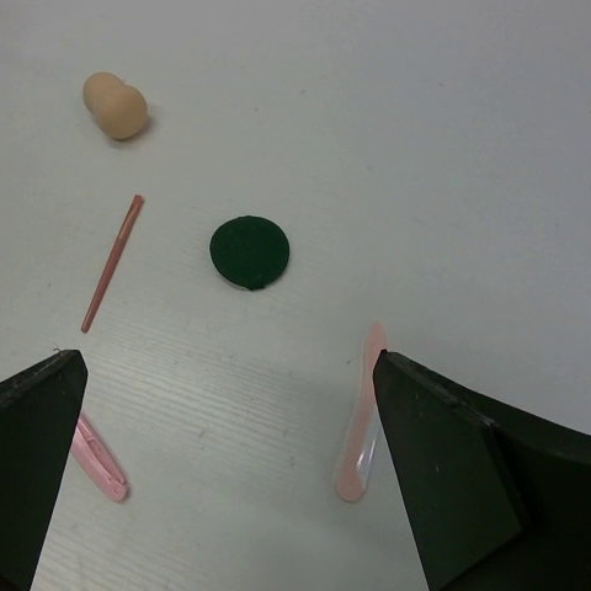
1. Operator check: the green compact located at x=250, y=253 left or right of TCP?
Right.
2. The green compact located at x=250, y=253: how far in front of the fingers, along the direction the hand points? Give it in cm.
14.5 centimetres.
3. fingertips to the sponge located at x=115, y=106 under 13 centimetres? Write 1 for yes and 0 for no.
0
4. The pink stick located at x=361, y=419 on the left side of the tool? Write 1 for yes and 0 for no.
0
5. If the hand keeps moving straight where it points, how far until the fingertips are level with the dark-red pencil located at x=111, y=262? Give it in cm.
14.5 centimetres.
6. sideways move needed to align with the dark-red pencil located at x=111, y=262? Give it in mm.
77 millimetres left.
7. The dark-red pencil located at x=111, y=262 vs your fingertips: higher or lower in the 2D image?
Higher.
